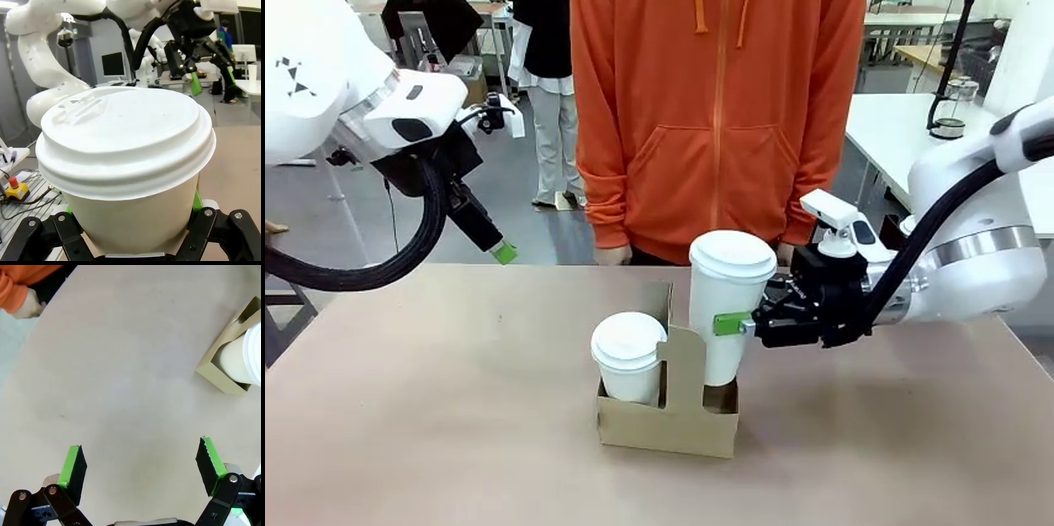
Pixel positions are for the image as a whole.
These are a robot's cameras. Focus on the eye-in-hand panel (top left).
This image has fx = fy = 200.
1. Compute the depth of the held cup at pixel 125,163 in camera coordinates. Answer in inches. Return JSON.
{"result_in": 2.8}
2. Compute the depth of the spot at 7,56 in camera coordinates. Answer in inches. Return JSON.
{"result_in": 110.1}
3. Compute the depth of the spot at 12,74 in camera coordinates. Answer in inches. Return JSON.
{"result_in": 116.4}
4. Compute the depth of the spot at 10,251 in camera coordinates. Answer in inches. Return JSON.
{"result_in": 2.8}
5. Compute the depth of the spot at 239,25 in camera coordinates. Answer in inches. Return JSON.
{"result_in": 191.9}
6. Compute the depth of the spot at 14,26 in camera coordinates. Answer in inches. Return JSON.
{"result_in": 20.0}
